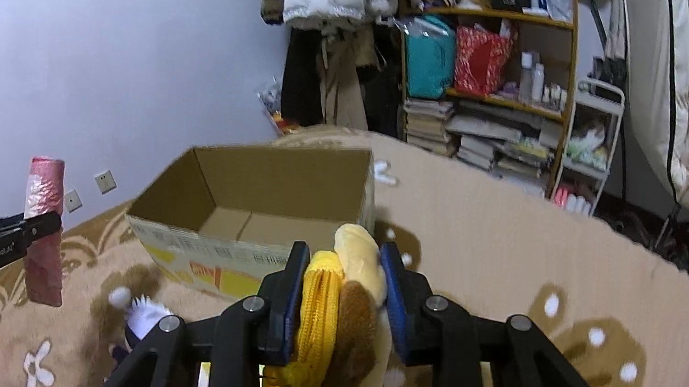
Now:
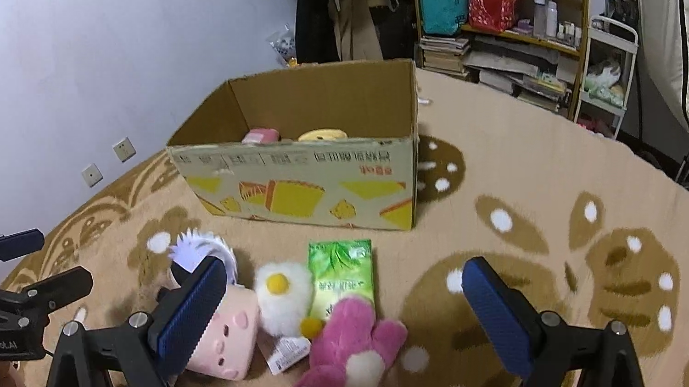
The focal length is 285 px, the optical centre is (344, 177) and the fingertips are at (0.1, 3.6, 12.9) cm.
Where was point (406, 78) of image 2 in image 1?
[362, 170]
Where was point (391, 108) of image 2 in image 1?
[343, 200]
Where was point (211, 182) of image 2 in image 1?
[166, 254]
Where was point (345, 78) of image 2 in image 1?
[303, 162]
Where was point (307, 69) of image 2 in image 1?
[269, 147]
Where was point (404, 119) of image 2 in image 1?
[352, 215]
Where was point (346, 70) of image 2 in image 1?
[304, 155]
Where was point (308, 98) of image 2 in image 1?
[268, 178]
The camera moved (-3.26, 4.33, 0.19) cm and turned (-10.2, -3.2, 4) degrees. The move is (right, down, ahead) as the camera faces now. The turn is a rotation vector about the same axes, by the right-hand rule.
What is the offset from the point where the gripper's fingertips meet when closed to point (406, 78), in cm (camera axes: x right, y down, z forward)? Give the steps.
Same point in image 1: (362, 170)
Lens distortion: too large to triangulate
Depth ≈ 29.5 cm
Right of the camera ≈ 6.8 cm
Down from the camera ≈ -10.9 cm
Offset = (right, down, depth) − fingertips = (6.8, -10.9, 29.5) − (0.1, 3.6, 12.9) = (6.7, -14.5, 16.6) cm
Is that point where the fingertips would close? no
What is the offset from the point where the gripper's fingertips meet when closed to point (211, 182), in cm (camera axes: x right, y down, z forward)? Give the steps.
Same point in image 1: (166, 254)
Lens distortion: too large to triangulate
Depth ≈ 26.9 cm
Right of the camera ≈ -13.6 cm
Down from the camera ≈ 0.5 cm
Offset = (right, down, depth) − fingertips = (-13.6, 0.5, 26.9) − (0.1, 3.6, 12.9) = (-13.7, -3.1, 14.0) cm
Is that point where the fingertips would close? no
